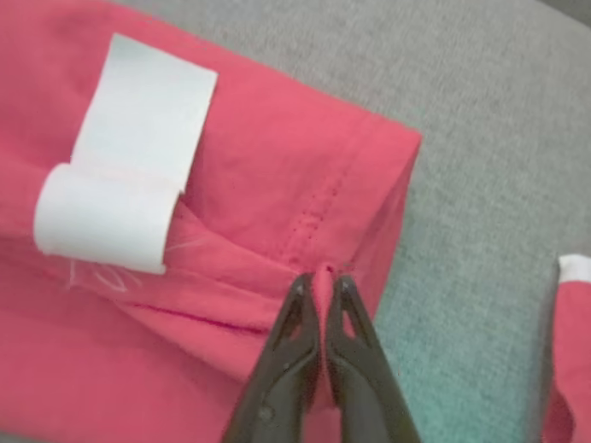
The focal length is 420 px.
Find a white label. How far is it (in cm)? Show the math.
Pixel: (128, 160)
Edges: (75, 141), (188, 173)
Size in pixels = √((188 - 75)² + (173 - 141)²) = 117 px
Real size ≈ 2.7 cm
Depth = focal length × real size / size in pixels = 420 × 2.7 / 117 = 9.7 cm
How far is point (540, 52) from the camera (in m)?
0.188
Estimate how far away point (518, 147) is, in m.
0.159
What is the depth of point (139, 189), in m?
0.095
